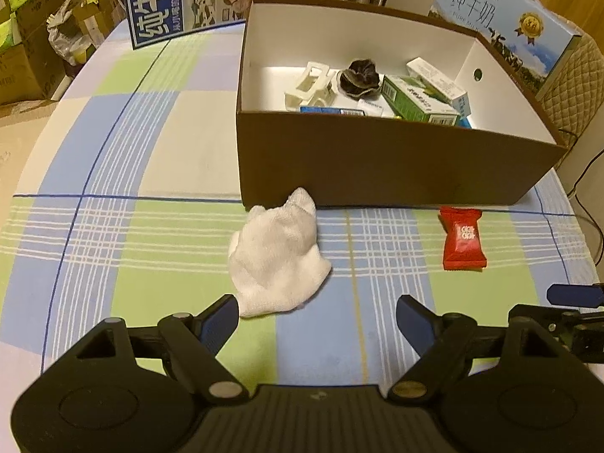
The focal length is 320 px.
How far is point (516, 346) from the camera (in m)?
0.070
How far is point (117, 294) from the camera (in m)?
0.232
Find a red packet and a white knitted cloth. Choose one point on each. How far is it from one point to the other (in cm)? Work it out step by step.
Red packet: at (463, 253), depth ≈ 29.1 cm
White knitted cloth: at (278, 267), depth ≈ 23.9 cm
Gap in the image plane ≈ 17.6 cm
Depth gap = 29.1 − 23.9 = 5.2 cm
Straight-line distance = √(gap in the image plane² + depth gap²) = √(17.6² + 5.2²) = 18.4 cm
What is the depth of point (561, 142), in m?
0.267
